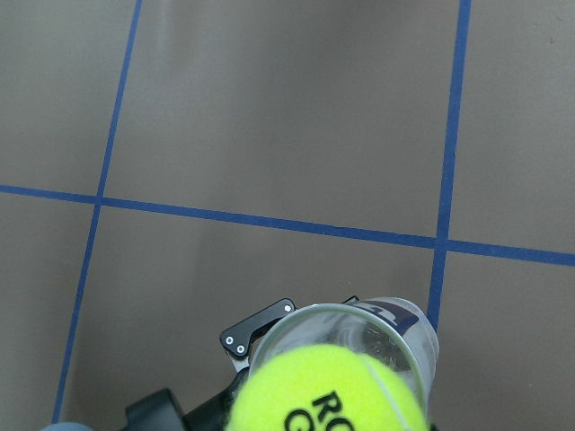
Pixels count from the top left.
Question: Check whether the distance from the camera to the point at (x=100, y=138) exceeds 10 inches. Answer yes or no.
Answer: Yes.

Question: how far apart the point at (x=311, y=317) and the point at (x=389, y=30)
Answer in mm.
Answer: 330

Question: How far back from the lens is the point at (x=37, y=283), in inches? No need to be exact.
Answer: 21

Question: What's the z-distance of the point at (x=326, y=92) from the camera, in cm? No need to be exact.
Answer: 43

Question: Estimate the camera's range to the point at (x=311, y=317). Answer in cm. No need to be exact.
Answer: 19

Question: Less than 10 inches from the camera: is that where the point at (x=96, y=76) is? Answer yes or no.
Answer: No.

